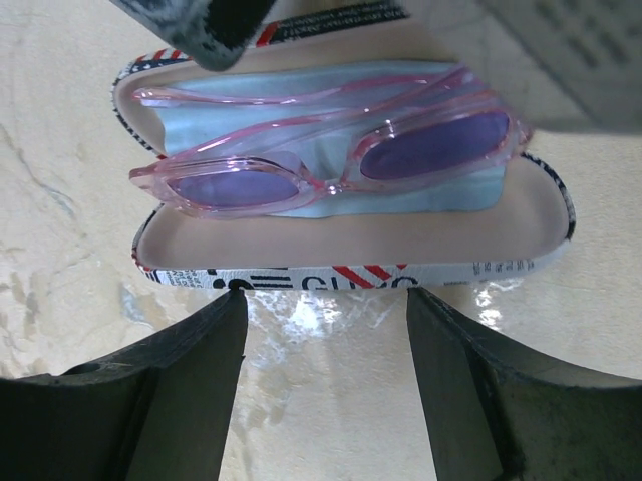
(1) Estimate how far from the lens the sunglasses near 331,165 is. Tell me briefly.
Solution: Roughly 15.0 centimeters from the viewpoint.
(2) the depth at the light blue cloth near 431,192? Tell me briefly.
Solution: Roughly 15.6 centimeters from the viewpoint.
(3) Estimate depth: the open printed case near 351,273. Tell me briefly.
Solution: Estimated at 12.8 centimeters.
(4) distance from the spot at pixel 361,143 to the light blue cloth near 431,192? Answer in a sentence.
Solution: That's roughly 3.6 centimeters.
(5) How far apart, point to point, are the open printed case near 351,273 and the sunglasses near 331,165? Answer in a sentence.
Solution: It comes to 4.5 centimeters.
